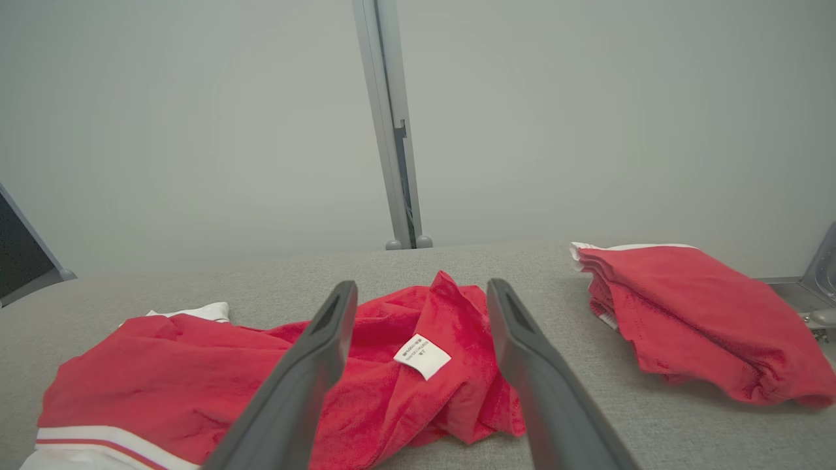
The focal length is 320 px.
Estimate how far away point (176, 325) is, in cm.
27.9
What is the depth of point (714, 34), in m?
0.528
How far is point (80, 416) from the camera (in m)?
0.225
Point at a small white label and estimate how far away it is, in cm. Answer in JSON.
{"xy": [419, 354], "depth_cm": 20.8}
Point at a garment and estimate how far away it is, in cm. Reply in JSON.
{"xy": [712, 330], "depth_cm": 22.2}
